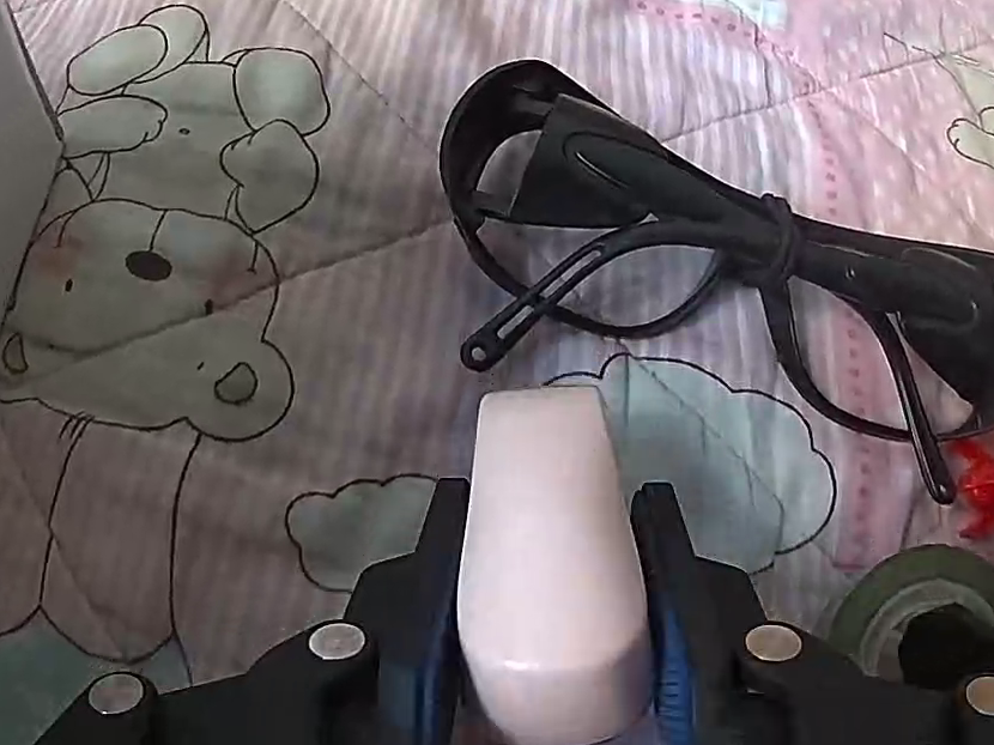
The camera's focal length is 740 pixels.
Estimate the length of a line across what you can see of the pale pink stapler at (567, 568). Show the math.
Actual size ≈ 2.3 cm
Endpoints: (458, 581), (638, 560)
Size in the image = sqrt((638 - 458)^2 + (581 - 560)^2) = 181 px
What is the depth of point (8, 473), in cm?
11.6
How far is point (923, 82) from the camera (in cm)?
23.0
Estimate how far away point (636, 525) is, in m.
0.11
